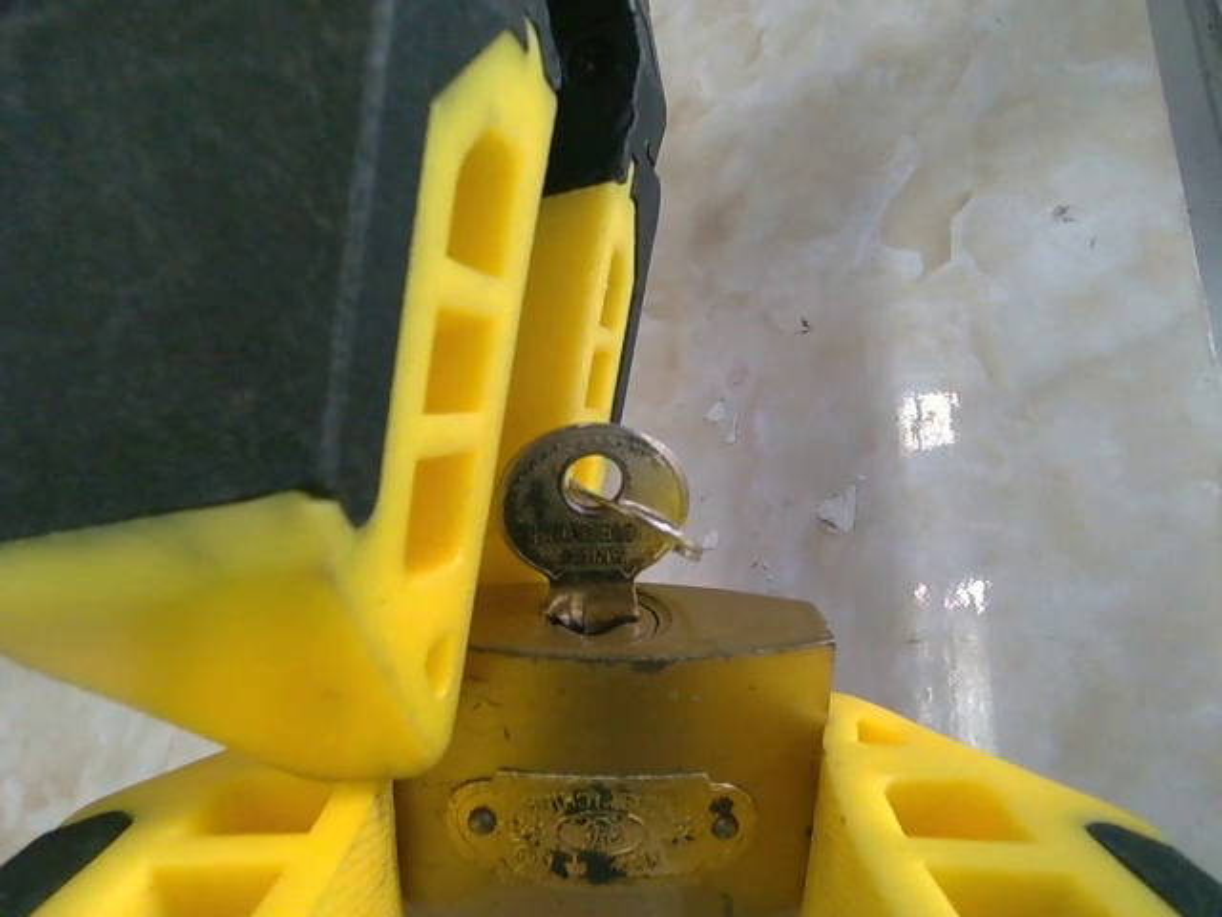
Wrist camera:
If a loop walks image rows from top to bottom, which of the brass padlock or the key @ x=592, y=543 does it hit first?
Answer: the key
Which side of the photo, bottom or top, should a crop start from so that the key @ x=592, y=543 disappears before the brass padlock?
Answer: top
